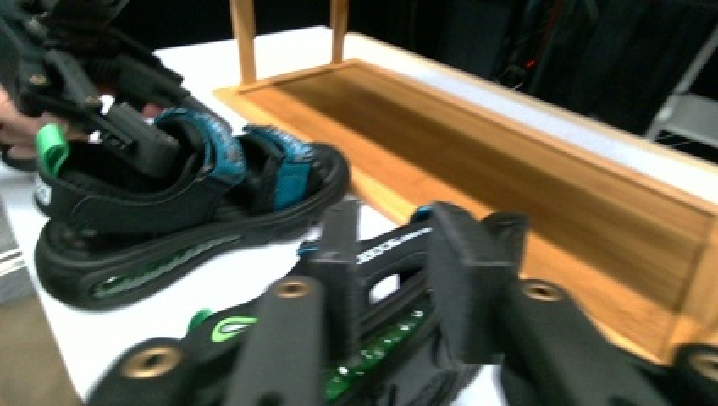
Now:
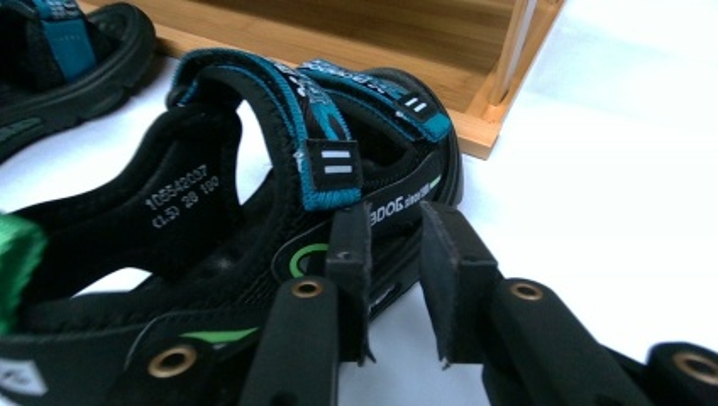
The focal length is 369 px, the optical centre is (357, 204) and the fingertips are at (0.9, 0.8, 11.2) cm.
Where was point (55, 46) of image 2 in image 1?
[280, 181]
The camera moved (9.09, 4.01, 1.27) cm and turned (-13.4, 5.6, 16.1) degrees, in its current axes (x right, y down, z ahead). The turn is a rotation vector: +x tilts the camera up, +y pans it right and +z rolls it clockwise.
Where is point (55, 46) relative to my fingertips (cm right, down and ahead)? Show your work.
In image 1: (280, 181)
Lens distortion: small
With the camera's turn undone = (280, 181) rotated by (13.4, -5.6, -16.1) degrees = (222, 120)
Parallax in x = 222 - 55 = 167 px
Pixels from centre = 222 - 357 = -135 px
Depth = (focal length * move right - pixels from centre * move ahead) / parallax = (369 * 9.09 - (-135) * 1.27) / 167 = (3354.21 - (-171.45)) / 167 = 3525.66 / 167 = 21.1 cm
Right of the camera ≈ -17.5 cm
Down from the camera ≈ -9.1 cm
From the fingertips = (right, down, depth) - fingertips = (-17.5, -9.1, 21.1) - (0.9, 0.8, 11.2) = (-18.4, -9.9, 9.9) cm
Between the fingers? no
